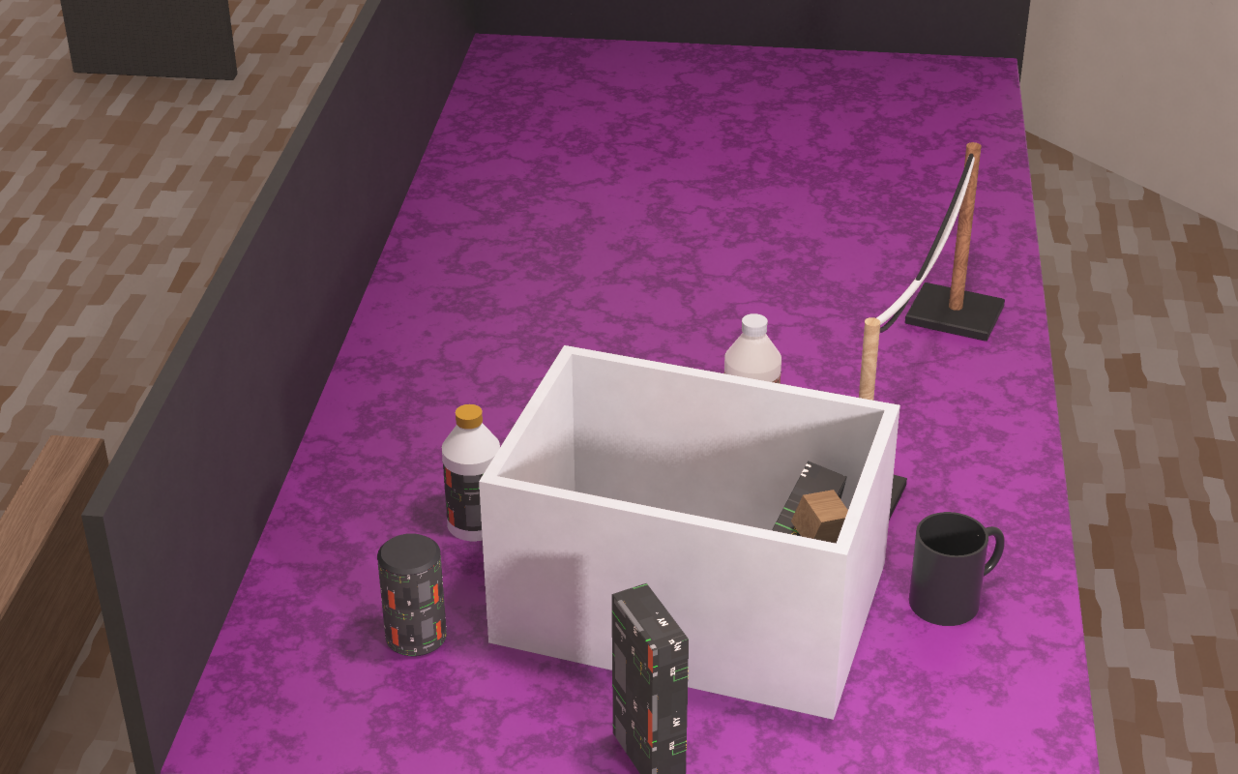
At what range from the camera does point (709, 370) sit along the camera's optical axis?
249.3 centimetres

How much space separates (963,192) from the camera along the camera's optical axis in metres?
2.437

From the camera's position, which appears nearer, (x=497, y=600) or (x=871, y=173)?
(x=497, y=600)

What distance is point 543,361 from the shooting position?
8.239 ft

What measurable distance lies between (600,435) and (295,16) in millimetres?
3512

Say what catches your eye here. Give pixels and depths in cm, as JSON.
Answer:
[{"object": "bottle", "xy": [466, 471], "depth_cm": 215.3}, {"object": "block", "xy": [820, 516], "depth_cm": 196.9}]

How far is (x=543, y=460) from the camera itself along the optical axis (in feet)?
6.882

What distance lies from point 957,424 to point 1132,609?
111.8cm

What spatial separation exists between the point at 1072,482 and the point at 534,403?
1857 millimetres

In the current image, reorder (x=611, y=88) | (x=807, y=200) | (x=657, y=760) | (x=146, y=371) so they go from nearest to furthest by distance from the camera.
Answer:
(x=657, y=760), (x=807, y=200), (x=611, y=88), (x=146, y=371)

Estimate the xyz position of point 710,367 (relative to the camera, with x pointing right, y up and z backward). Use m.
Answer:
(0.119, 0.026, -2.498)

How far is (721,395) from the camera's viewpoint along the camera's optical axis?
2099mm

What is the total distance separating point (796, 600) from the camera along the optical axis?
74.75 inches

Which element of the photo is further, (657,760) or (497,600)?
(497,600)

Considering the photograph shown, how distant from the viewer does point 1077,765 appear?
191.8cm

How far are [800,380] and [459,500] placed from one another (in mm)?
525

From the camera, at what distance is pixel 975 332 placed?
254.1cm

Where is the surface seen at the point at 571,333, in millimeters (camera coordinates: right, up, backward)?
(-64, 72, -2565)
